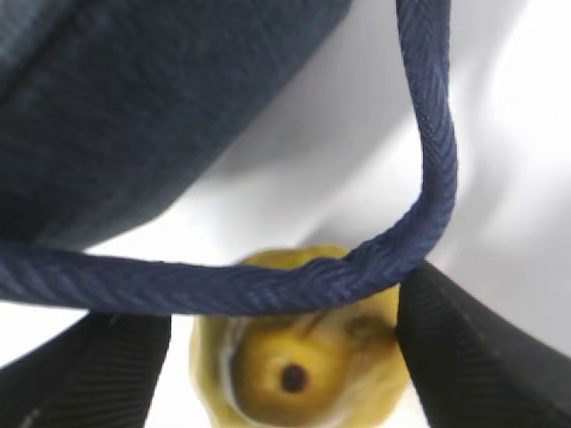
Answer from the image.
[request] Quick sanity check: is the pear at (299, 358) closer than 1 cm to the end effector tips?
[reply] No.
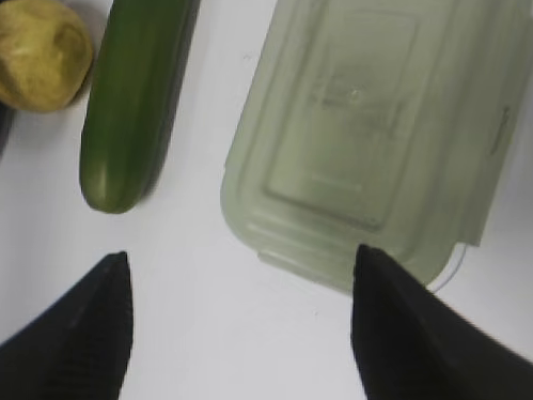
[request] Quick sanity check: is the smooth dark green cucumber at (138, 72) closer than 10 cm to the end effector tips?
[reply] No.
